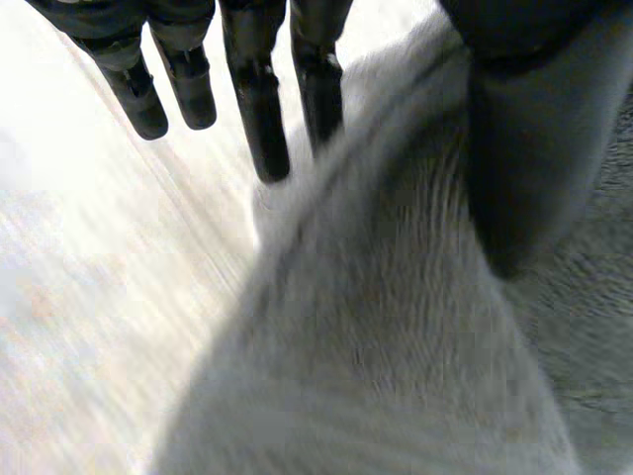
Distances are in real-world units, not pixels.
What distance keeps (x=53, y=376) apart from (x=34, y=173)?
305 mm

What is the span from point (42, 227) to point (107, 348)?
20.8cm

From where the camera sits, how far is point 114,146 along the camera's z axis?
64.1 centimetres

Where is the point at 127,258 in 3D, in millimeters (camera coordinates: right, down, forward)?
(-302, 29, 613)

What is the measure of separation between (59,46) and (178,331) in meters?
0.52

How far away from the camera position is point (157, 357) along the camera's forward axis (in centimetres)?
59.9

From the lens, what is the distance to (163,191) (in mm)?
656

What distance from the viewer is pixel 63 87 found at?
2.078 ft

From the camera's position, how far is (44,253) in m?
0.57

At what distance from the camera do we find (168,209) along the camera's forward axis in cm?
65.2

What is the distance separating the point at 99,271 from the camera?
59.4 centimetres

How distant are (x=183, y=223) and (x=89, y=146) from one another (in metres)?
0.19

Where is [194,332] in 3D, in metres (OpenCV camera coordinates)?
(-0.199, 0.147, 0.625)

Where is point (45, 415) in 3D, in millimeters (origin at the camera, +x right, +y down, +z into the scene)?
(-377, 242, 533)

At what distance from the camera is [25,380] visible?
1.748 feet

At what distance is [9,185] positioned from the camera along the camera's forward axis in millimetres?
575

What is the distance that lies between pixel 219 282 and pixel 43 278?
25.4cm

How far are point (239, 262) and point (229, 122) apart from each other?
0.27 m
